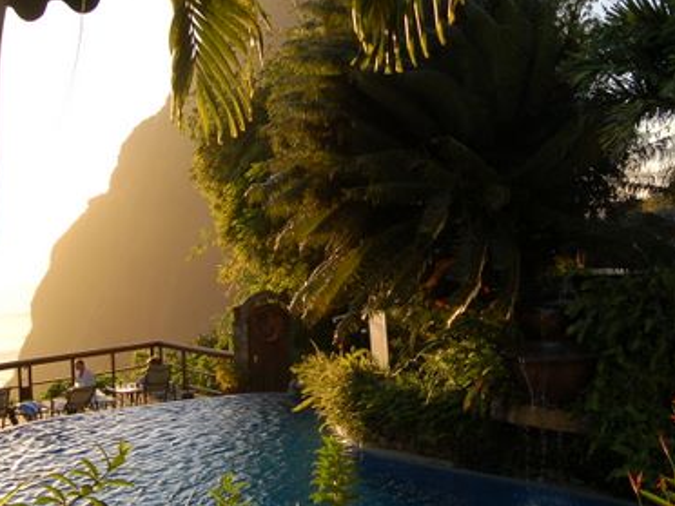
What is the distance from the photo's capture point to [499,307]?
33.3 feet

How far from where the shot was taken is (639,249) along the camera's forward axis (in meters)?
10.3

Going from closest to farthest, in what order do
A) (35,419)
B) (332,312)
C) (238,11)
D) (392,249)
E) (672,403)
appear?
(238,11) < (672,403) < (392,249) < (35,419) < (332,312)

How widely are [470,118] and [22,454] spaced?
23.6 feet

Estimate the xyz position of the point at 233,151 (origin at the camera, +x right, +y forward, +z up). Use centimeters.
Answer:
(-227, 1900, 222)

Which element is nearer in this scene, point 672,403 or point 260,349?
point 672,403

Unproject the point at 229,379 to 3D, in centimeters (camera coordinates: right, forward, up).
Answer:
(-204, 1667, -241)

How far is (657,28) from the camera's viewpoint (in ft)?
32.5

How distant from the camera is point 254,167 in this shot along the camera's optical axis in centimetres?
1393

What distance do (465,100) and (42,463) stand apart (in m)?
6.96

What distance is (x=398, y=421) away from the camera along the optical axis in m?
11.1

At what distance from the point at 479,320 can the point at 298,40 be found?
190 inches

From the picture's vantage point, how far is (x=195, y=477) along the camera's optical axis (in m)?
9.91

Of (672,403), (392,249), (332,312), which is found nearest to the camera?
(672,403)

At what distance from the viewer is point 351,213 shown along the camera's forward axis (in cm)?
1156

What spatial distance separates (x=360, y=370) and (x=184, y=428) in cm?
268

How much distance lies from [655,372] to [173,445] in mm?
6224

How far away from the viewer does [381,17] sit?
3169 millimetres

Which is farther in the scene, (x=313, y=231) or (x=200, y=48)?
(x=313, y=231)

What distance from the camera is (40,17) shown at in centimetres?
452

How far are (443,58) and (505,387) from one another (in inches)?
178

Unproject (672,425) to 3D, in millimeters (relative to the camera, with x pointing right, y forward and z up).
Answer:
(3358, 8667, -1727)

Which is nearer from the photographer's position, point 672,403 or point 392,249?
point 672,403
